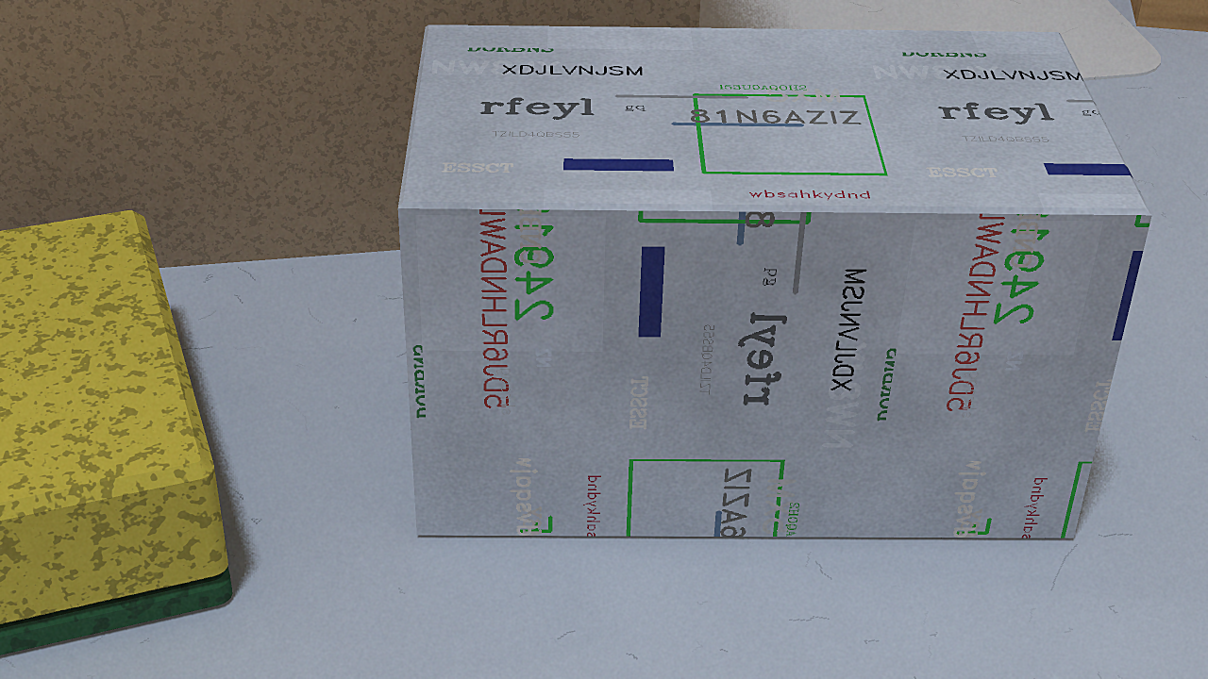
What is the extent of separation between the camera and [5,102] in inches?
14.14

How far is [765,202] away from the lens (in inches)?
11.01

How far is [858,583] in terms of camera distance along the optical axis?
312mm

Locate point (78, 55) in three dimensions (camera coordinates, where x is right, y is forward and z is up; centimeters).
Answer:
(-10.7, 35.6, 5.8)

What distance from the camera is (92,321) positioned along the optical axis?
31.8 centimetres

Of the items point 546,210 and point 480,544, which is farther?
point 480,544

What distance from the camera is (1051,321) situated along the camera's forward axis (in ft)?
0.960

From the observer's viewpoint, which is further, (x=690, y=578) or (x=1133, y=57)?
(x=1133, y=57)

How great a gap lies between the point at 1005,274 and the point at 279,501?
0.139m

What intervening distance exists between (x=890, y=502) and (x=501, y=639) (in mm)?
75

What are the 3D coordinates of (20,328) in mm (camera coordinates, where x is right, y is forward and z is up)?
(-105, 315, 2)

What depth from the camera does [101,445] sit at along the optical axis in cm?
28.9

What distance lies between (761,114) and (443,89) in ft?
0.184

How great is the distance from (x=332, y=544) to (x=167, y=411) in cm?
4.1

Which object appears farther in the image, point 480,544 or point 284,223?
point 284,223

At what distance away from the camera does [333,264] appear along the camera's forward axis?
39.1cm

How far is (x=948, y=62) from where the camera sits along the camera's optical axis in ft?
1.051
